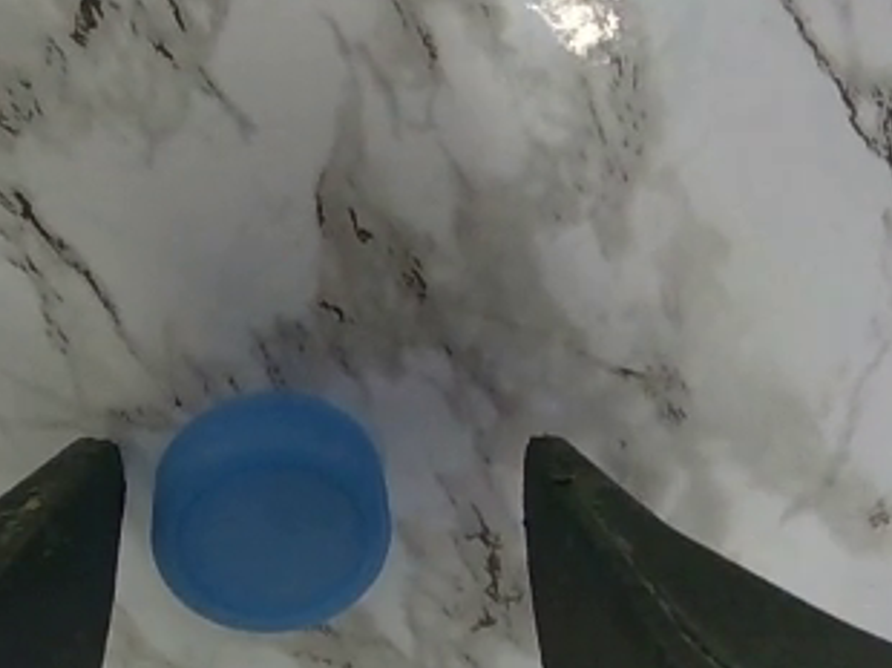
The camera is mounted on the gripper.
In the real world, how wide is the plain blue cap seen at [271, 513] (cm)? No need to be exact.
3 cm.
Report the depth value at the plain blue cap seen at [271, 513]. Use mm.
141 mm.
